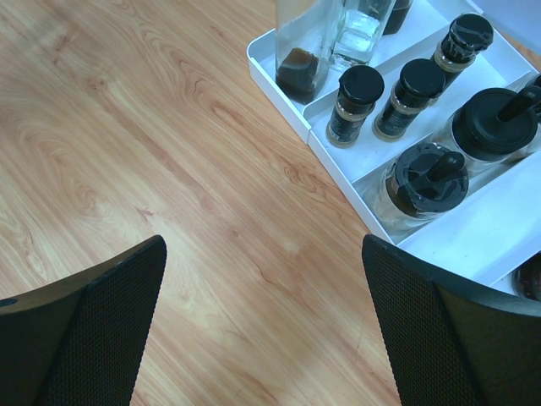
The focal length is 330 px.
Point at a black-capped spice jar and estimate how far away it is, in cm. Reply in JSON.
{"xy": [361, 82], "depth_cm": 30.1}
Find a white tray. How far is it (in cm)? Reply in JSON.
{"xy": [483, 238], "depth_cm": 36.3}
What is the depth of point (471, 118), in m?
0.284
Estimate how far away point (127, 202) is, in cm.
39.2
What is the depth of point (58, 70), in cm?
44.3
